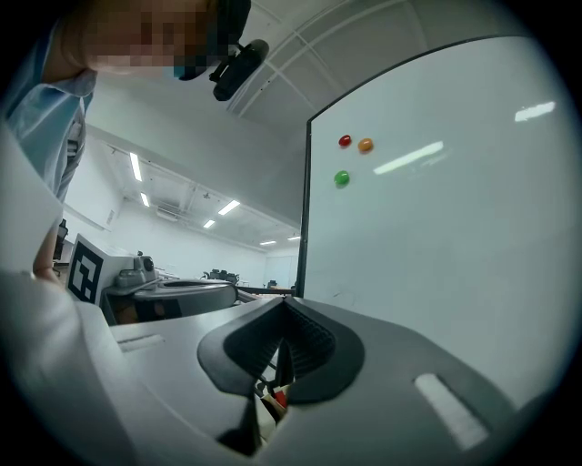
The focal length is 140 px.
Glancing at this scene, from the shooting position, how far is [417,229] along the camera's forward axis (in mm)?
132

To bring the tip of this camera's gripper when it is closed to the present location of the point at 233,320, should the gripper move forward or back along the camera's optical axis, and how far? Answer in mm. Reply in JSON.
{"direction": "back", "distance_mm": 44}

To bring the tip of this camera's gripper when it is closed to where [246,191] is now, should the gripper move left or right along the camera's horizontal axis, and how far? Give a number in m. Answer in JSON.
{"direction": "left", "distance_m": 0.602}

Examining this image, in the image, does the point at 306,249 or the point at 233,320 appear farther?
the point at 306,249

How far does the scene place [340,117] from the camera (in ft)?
0.97

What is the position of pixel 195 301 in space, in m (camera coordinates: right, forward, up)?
(-0.087, 0.103, -0.065)

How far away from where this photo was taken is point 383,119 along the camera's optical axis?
0.20 m

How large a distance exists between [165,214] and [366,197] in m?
6.12

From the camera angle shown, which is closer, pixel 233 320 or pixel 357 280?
pixel 233 320

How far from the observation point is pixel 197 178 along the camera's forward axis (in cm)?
148.7

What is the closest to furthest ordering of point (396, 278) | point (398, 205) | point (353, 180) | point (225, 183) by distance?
point (396, 278)
point (398, 205)
point (353, 180)
point (225, 183)

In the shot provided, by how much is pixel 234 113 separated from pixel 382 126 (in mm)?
2532

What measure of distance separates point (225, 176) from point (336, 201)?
6.019 feet

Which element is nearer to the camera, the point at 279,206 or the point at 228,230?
the point at 279,206

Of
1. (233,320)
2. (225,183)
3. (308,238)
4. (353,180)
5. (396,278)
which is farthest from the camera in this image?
(225,183)

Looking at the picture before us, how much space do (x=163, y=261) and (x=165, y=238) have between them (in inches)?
33.86

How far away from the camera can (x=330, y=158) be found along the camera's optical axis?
0.931 ft

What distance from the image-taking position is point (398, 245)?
0.15 metres

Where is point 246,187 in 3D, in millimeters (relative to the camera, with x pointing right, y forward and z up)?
(-613, 1860, 630)

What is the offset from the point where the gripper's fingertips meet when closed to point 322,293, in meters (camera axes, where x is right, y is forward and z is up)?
(0.059, 0.101, -0.048)

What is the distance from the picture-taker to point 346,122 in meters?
0.28

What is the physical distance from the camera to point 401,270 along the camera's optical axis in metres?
0.14

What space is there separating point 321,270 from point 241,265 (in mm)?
5659

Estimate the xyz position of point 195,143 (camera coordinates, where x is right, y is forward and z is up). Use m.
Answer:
(-1.216, 1.378, 1.128)

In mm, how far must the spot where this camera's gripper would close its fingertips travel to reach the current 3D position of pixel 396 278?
139

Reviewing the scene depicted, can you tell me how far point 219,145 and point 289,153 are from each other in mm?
1301

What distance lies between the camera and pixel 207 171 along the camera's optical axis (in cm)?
150.7
